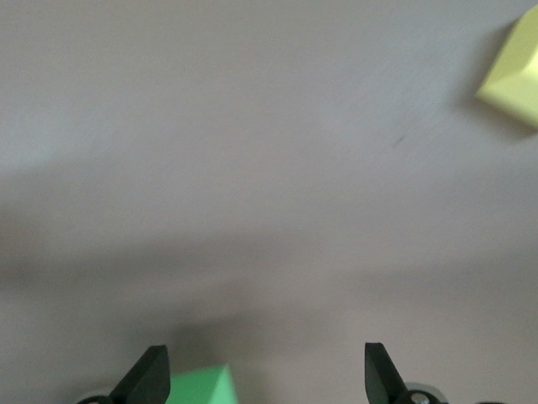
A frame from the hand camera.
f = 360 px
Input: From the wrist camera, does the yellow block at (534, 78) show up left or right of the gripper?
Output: right
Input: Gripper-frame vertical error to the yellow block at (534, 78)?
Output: up 14.3 cm
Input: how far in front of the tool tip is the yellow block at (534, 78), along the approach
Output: roughly 7.6 cm
